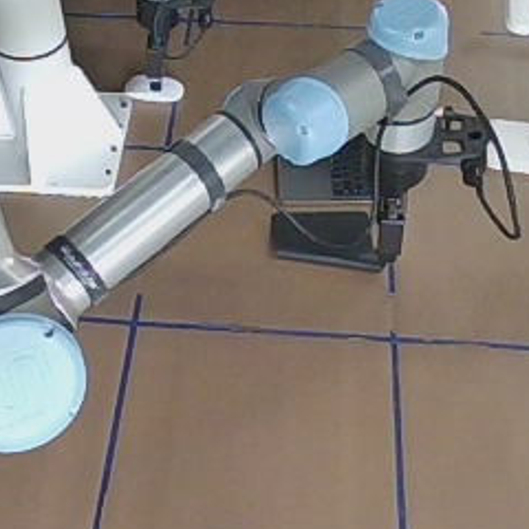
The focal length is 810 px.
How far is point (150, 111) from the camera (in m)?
1.540
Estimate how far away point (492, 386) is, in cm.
119.2
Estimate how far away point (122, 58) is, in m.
1.634
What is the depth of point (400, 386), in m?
1.188
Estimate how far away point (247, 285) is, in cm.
129.5
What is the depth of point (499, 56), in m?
1.640
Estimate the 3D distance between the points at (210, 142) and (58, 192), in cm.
63.8
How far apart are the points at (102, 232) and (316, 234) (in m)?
0.614
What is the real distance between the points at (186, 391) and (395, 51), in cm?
58.6
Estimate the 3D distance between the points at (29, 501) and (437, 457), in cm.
55.6
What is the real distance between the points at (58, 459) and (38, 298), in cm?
51.1
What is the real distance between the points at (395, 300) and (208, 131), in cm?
53.5
